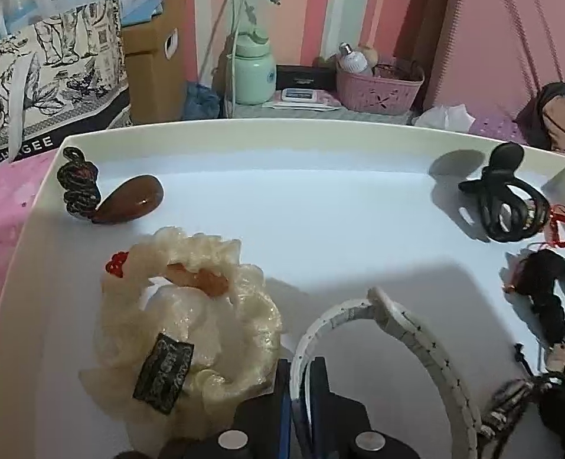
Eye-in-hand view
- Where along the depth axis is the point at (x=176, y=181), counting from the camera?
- Roughly 19.1 centimetres.
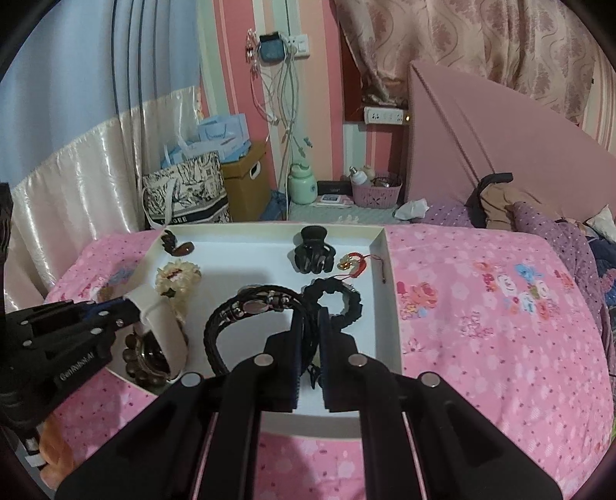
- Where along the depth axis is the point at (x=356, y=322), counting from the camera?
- Roughly 23.8 centimetres.
